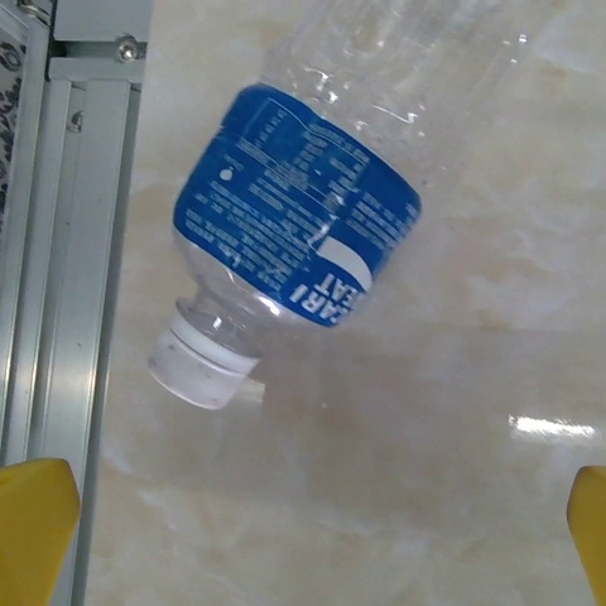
**Moving right, would the gripper be retreating from the white cap at (196, 369)?**
Yes

**To reach the white cap at (196, 369) in this image, which way should the blue label go vertically?**
Down

**Say the robot moves its gripper 10 cm forward in the direction it's pointing. Would the fingertips end up past where they'd be level with the blue label?**
Yes

